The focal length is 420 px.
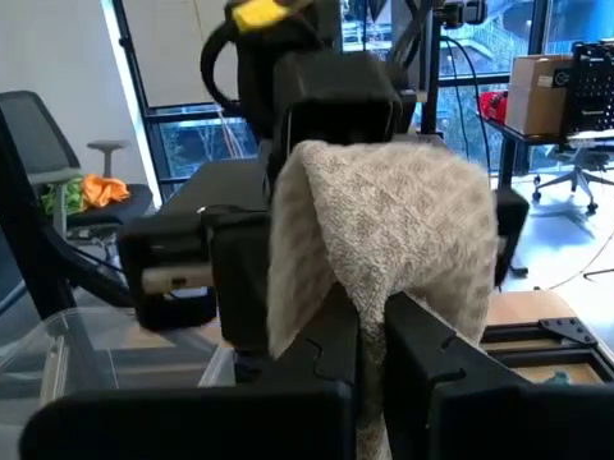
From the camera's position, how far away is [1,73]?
297.1cm

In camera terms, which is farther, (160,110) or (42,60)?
(160,110)

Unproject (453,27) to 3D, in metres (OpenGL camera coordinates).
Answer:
(0.381, 0.527, -1.051)

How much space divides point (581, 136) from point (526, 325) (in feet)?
5.98

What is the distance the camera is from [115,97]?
3073 millimetres

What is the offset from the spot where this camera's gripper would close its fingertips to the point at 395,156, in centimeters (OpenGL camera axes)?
(0.7, 3.9, -0.5)

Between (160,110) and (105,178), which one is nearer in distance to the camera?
(105,178)

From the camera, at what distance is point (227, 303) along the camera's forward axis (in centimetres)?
17.0

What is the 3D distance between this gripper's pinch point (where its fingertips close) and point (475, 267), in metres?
0.03

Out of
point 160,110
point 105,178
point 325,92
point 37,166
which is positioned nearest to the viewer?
point 325,92

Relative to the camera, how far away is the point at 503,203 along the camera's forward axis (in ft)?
0.61

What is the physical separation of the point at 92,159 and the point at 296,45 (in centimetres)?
319.6

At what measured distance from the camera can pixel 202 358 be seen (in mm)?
556

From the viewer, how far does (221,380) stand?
0.45 meters

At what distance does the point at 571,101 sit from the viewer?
6.339ft

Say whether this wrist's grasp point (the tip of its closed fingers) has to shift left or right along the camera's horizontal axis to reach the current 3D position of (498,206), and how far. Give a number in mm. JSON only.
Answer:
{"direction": "right", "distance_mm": 72}

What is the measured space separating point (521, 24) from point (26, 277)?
3.62 metres

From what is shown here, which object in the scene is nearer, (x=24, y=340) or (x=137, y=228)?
(x=137, y=228)

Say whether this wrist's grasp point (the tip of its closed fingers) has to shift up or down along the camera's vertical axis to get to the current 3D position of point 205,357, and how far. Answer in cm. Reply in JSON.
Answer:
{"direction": "down", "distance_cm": 15.0}

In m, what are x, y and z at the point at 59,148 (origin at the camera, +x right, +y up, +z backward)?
(-1.331, 0.438, -2.306)

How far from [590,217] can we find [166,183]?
11.006ft

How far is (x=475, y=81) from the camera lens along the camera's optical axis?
2750 millimetres

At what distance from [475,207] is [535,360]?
0.58 m

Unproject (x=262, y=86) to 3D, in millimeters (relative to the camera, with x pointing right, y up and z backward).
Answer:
(-23, 76, -220)

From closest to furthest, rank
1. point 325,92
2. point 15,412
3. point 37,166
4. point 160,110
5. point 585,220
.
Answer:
point 325,92 < point 15,412 < point 37,166 < point 585,220 < point 160,110

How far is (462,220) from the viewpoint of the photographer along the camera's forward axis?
0.352 feet

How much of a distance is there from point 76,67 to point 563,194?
3.92m
